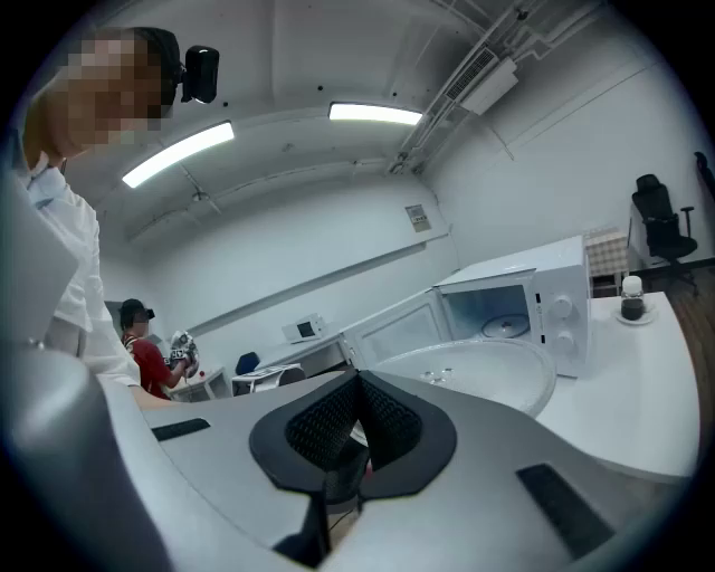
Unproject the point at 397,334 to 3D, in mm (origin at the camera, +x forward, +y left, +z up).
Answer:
(506, -118, -153)

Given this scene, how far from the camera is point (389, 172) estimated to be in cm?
313.1

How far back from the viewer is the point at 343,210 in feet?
9.10

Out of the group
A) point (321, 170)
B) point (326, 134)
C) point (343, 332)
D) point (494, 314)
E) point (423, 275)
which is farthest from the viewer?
point (423, 275)

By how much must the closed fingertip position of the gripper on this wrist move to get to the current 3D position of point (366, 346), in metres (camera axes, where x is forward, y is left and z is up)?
(0.370, -0.030, -0.126)

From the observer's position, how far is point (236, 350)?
2.06 m

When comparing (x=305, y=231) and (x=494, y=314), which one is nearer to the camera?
(x=494, y=314)

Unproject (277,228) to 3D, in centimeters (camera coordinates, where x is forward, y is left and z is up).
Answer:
(242.5, 127.1, 89.0)

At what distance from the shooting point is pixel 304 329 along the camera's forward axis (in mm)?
1786

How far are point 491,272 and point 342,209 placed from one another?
2.78m

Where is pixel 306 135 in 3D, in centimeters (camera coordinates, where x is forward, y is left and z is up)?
(194.6, 76.8, 219.8)

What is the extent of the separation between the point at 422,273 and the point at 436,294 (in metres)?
2.75

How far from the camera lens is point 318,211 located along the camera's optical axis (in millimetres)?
2645

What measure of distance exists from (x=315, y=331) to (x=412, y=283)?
6.573 ft

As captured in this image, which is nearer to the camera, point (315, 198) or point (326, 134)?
point (326, 134)

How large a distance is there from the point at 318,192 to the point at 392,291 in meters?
2.15

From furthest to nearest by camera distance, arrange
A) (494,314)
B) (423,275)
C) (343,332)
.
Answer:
(423,275), (494,314), (343,332)

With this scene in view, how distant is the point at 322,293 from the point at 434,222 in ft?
8.86

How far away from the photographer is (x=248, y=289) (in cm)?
219.4

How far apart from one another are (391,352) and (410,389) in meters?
0.45

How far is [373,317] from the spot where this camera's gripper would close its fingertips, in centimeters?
37.8

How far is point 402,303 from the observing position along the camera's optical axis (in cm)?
50.6

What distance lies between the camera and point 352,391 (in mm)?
96

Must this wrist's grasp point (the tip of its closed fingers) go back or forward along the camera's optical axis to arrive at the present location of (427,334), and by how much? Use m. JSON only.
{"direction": "forward", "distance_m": 0.430}

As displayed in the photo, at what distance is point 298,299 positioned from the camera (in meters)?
2.42

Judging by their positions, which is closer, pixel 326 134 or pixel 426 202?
pixel 326 134

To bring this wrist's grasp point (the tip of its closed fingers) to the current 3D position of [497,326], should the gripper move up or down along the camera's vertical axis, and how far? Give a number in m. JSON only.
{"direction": "down", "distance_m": 0.090}
